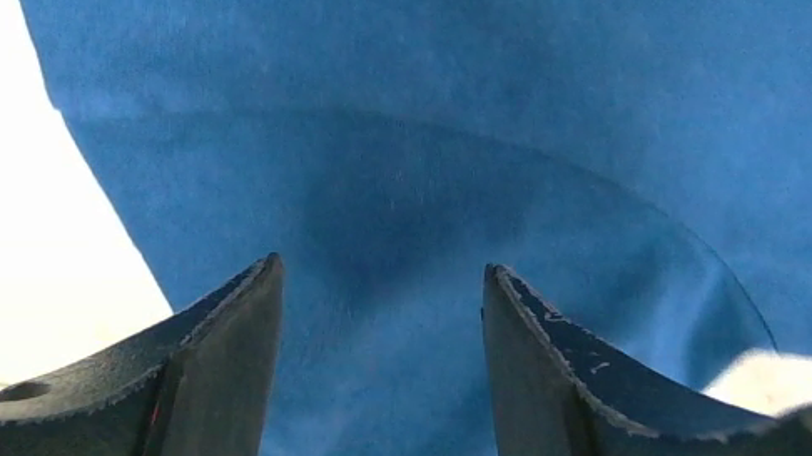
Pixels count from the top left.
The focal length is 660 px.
forward distance from fingertips along the tool axis to the blue cloth seen at <607, 44> (millimetres): 40
lateral correction for the blue cloth seen at <607, 44>: right
